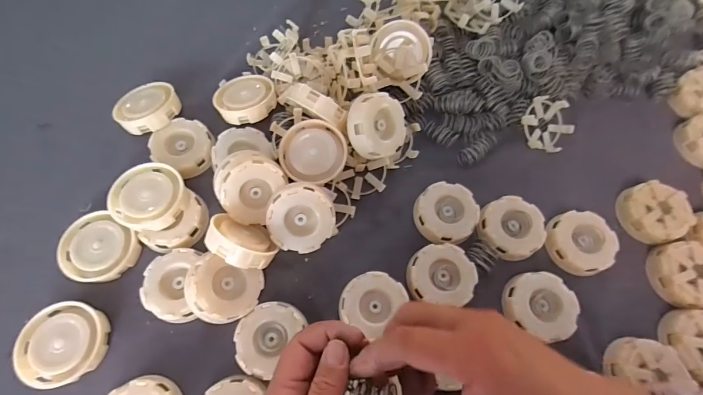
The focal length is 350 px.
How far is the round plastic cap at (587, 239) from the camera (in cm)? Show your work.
Edges: (545, 244), (619, 244)
True size ≈ 7.9 cm
Size in pixels = 619 - 545 = 74 px
Distance from the camera = focal length * true size / size in pixels = 350 * 7.9 / 74 = 37.4 cm
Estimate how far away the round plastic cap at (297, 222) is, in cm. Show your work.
Edges: (301, 182), (301, 253)
True size ≈ 7.0 cm
Size in pixels = 253 - 182 = 71 px
Distance from the camera = focal length * true size / size in pixels = 350 * 7.0 / 71 = 34.5 cm
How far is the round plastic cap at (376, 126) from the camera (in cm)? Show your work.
Edges: (377, 92), (377, 159)
True size ≈ 7.0 cm
Size in pixels = 159 - 92 = 67 px
Distance from the camera = focal length * true size / size in pixels = 350 * 7.0 / 67 = 36.6 cm
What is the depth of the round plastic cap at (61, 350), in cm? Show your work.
Edges: (13, 347), (108, 347)
True size ≈ 8.5 cm
Size in pixels = 108 - 13 = 95 px
Distance from the camera = focal length * true size / size in pixels = 350 * 8.5 / 95 = 31.3 cm
